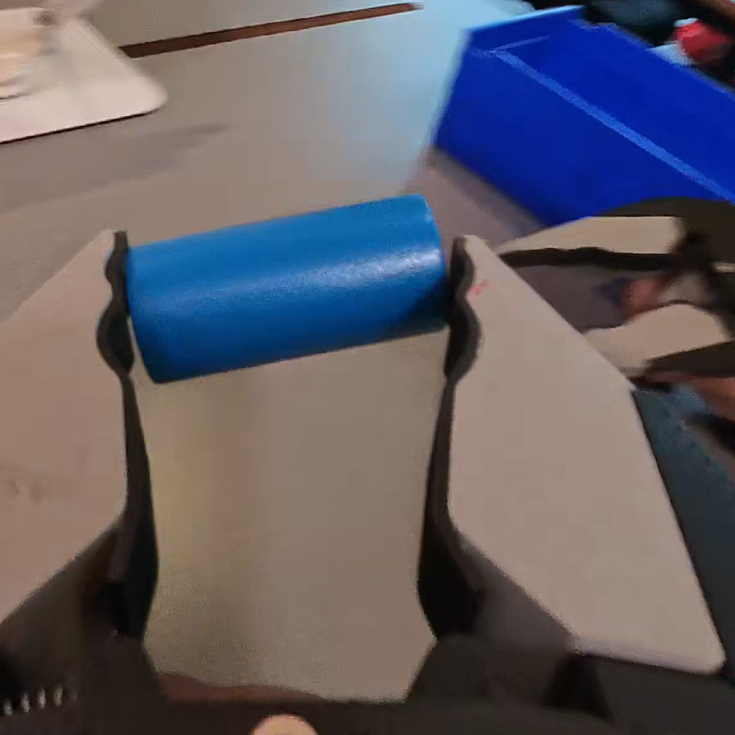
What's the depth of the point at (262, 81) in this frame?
56 cm
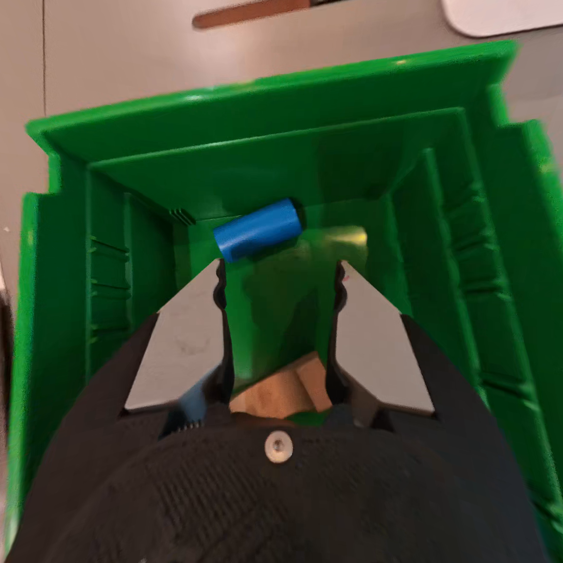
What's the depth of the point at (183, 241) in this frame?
20 cm
